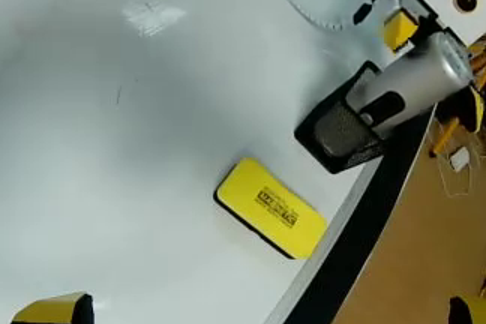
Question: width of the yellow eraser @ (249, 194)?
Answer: around 5.2 cm

